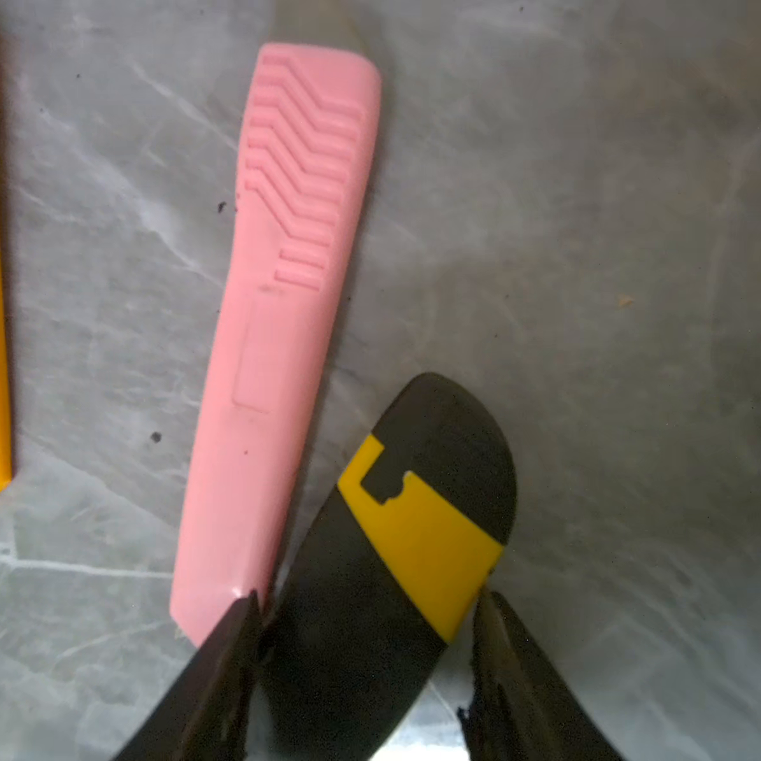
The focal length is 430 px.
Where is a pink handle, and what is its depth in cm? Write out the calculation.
Location: (315, 90)
Opposite edges: (215, 339), (325, 355)
Size in pixels = √((325 − 215)² + (355 − 339)²) = 111 px
Real size ≈ 2.8 cm
Distance from the camera = focal length × real size / size in pixels = 430 × 2.8 / 111 = 10.8 cm
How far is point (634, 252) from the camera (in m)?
0.110
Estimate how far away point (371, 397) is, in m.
0.114
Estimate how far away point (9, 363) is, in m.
0.124
